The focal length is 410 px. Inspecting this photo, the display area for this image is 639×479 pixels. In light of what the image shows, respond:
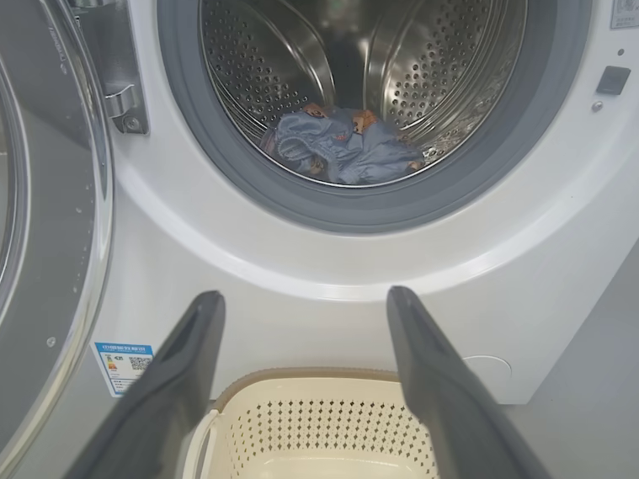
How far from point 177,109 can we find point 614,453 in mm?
666

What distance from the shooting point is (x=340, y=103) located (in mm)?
657

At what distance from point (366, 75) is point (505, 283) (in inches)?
15.23

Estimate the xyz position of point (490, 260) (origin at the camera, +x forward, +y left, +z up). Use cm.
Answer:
(41.8, -17.2, -2.2)

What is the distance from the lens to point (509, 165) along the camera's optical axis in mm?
367

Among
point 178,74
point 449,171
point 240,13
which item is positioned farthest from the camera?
point 240,13

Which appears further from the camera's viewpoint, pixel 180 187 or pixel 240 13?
pixel 240 13

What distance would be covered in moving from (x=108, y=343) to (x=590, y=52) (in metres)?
0.542

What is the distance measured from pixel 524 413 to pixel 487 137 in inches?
16.19

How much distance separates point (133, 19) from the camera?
0.280 m

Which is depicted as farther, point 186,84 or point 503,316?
point 503,316

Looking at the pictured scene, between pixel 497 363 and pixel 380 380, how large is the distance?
0.156 metres

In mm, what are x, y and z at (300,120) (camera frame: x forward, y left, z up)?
(460, 20, 132)

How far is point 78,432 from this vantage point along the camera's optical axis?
511mm

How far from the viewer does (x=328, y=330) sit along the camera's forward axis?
0.461m

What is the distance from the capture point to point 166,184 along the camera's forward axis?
360mm

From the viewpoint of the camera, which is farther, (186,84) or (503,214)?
(503,214)

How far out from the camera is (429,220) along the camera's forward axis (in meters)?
0.404

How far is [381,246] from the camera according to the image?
41.9 cm

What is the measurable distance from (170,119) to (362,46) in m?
0.399

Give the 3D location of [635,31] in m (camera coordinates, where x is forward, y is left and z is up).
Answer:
(0.298, -0.237, 0.156)

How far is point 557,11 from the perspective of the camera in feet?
0.950

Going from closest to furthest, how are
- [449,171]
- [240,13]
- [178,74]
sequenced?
[178,74], [449,171], [240,13]
